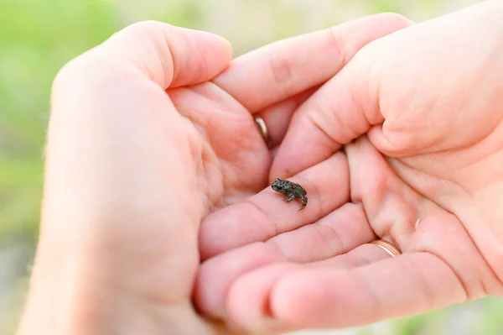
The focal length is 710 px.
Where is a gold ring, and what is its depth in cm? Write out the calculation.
Pixel: (387, 247)
Endpoints: (372, 241), (401, 253)
Apparent span = √((401 - 372)² + (253 - 241)²) = 31 px
True span ≈ 1.2 cm
Depth = focal length · true span / apparent span = 710 · 1.2 / 31 = 27.5 cm
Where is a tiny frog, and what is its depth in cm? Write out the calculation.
Pixel: (291, 191)
Endpoints: (274, 181), (307, 201)
Apparent span = √((307 - 274)² + (201 - 181)²) = 39 px
True span ≈ 1.5 cm
Depth = focal length · true span / apparent span = 710 · 1.5 / 39 = 27.3 cm
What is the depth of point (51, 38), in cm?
37.5
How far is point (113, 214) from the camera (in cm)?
22.5
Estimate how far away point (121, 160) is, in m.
0.232
